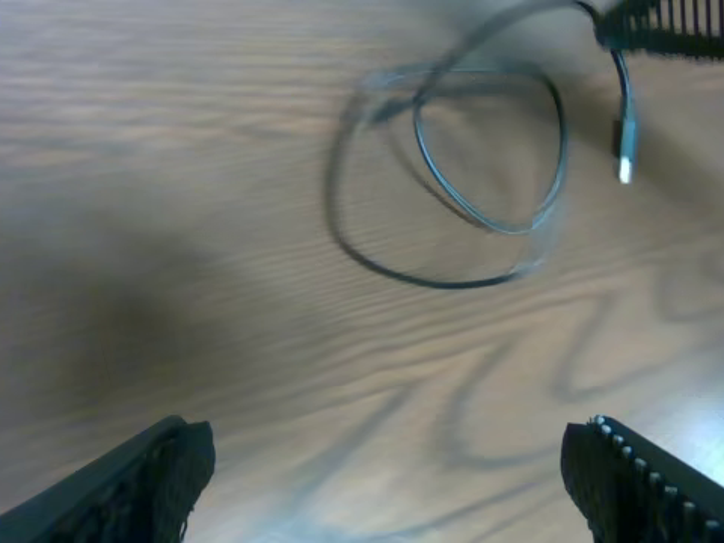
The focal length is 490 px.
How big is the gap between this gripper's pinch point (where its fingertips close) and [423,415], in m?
0.190

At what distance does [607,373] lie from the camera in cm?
33.5

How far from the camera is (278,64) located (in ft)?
1.173

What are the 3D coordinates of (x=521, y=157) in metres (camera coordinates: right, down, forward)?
(0.134, -0.096, 0.405)

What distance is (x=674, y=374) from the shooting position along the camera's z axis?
357 mm

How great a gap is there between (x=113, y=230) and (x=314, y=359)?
0.413 feet

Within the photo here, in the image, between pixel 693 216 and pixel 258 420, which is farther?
pixel 693 216

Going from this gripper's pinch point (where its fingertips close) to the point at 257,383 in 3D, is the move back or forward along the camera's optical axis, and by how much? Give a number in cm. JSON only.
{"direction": "forward", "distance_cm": 16.0}

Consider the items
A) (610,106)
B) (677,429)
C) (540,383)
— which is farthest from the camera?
(610,106)

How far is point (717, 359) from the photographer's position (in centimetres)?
38.0

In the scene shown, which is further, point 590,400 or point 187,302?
point 590,400

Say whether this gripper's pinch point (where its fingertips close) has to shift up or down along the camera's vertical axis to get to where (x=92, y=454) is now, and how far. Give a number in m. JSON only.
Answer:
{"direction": "down", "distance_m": 0.046}

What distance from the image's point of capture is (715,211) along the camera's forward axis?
1.551 feet

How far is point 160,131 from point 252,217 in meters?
0.076

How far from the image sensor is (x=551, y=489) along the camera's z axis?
0.928ft

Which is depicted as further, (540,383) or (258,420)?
(540,383)

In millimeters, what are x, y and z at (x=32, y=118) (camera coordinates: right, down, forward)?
(-180, -84, 277)

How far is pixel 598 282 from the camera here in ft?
1.217

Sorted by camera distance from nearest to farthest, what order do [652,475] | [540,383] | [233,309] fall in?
[652,475] < [233,309] < [540,383]

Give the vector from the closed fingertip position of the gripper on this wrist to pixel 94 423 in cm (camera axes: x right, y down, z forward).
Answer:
(-12.4, 3.4, 12.9)

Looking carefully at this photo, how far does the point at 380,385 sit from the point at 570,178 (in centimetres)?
26.3

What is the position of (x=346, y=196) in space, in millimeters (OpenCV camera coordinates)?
(-10, -49, 325)

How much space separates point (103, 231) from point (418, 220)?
0.190 m

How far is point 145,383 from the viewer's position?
0.780 feet

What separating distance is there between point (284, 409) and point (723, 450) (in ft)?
1.058

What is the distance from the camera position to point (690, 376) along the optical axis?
1.186 feet

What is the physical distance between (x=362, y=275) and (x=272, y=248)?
0.057 m
